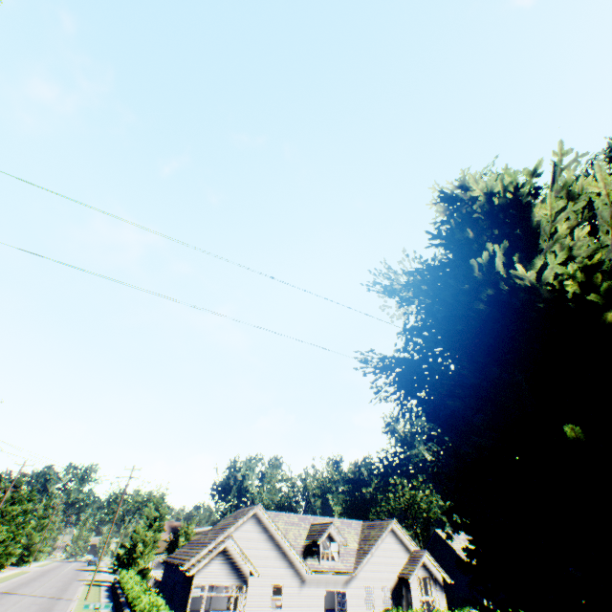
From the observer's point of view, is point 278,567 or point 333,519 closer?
point 278,567

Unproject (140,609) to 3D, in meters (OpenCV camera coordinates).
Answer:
(-10.28, 18.81, 18.95)

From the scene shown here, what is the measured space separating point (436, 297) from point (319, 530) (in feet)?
108

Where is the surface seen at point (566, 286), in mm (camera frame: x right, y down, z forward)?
(3203, -241, 3762)

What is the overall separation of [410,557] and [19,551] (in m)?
65.9

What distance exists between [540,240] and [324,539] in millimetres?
33177

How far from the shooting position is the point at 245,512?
27141 millimetres

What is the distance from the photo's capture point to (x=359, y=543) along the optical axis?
31578mm

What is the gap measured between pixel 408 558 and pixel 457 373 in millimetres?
36408

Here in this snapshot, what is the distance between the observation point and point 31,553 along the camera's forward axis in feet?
212

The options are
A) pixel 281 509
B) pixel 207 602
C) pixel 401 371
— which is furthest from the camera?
pixel 281 509

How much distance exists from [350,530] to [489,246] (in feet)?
128

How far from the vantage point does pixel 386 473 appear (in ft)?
237

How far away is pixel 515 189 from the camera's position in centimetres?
445

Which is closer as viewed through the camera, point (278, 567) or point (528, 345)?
point (528, 345)

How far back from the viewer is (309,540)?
1139 inches

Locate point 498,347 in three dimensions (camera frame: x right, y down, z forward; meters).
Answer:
(2.51, 0.54, 3.98)

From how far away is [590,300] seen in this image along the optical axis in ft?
10.7

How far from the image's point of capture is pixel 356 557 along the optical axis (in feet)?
96.9

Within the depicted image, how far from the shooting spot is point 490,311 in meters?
3.79

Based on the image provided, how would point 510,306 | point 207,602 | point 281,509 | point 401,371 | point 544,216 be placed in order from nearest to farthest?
point 510,306
point 544,216
point 401,371
point 207,602
point 281,509

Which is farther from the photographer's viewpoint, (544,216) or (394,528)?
(394,528)

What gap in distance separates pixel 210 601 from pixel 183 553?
7.46 metres
